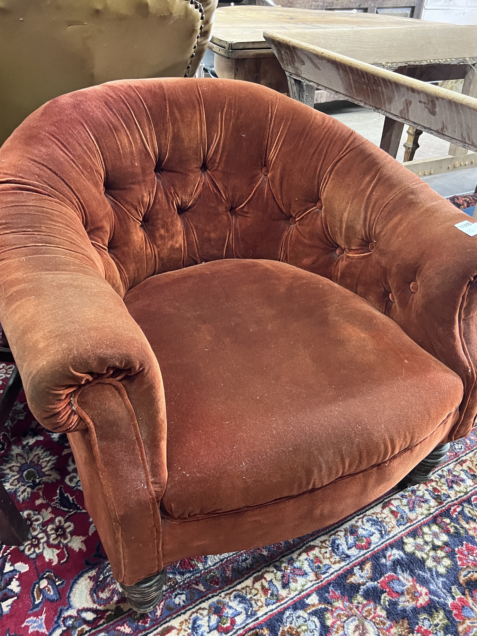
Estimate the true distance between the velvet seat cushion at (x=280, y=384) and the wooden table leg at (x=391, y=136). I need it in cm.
139.0 cm or so.

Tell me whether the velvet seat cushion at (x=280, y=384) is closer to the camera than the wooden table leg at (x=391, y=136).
yep

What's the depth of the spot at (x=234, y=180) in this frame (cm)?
Looks like 135.0 cm.

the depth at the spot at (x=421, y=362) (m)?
The spot at (x=421, y=362) sits about 1.149 m away.

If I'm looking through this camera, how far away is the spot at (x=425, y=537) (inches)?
Depth: 50.6 in.

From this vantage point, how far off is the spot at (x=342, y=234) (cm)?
The depth is 132.0 cm.

